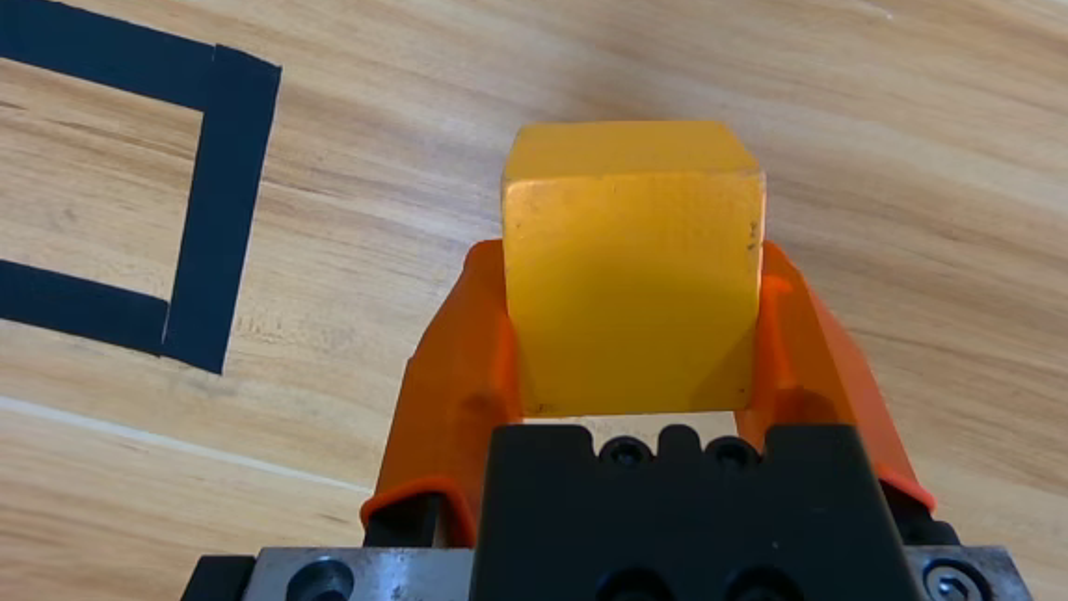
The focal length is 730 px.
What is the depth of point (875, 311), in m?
0.23
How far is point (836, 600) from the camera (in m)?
0.06
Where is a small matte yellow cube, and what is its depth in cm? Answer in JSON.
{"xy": [635, 220], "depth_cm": 10.7}
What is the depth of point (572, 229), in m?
0.11
